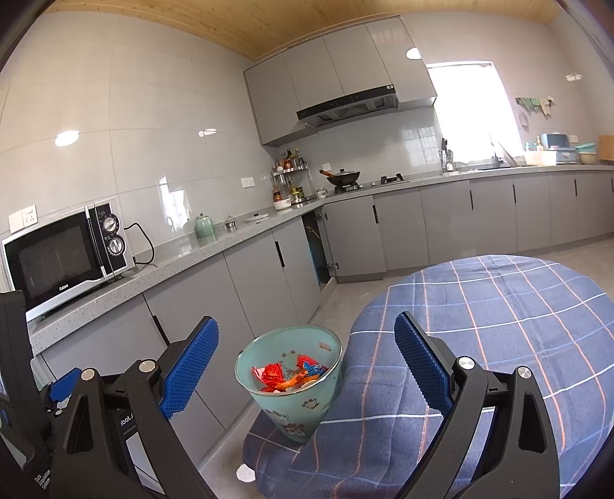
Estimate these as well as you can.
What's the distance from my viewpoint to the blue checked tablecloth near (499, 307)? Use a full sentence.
The camera sees the blue checked tablecloth near (499, 307) at a depth of 0.34 m.
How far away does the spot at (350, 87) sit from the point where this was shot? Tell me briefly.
The spot at (350, 87) sits 1.75 m from the camera.
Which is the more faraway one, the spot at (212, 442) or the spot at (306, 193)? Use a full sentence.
Measured from the camera, the farther of the spot at (212, 442) and the spot at (306, 193) is the spot at (306, 193).
